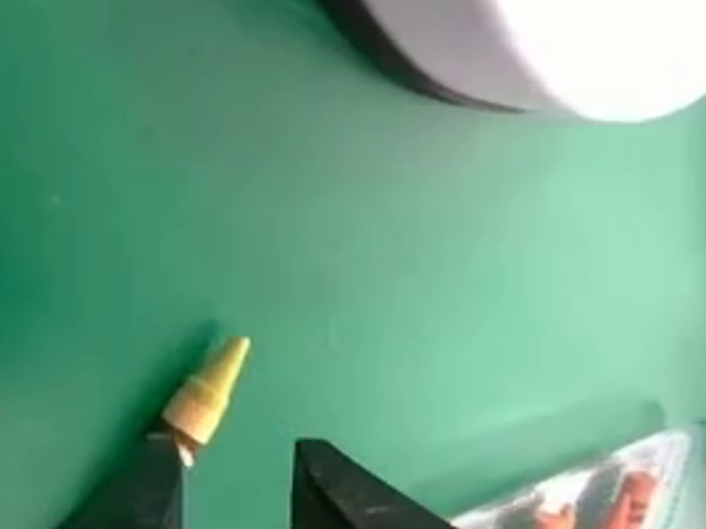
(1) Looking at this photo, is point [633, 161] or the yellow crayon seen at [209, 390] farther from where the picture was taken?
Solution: point [633, 161]
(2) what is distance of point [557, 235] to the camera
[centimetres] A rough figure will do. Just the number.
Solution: 20
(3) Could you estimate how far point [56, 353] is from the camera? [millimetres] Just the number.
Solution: 117
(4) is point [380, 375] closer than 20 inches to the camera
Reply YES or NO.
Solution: YES.
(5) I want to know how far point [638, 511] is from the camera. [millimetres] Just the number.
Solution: 268
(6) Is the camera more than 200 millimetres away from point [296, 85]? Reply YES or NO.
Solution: NO.
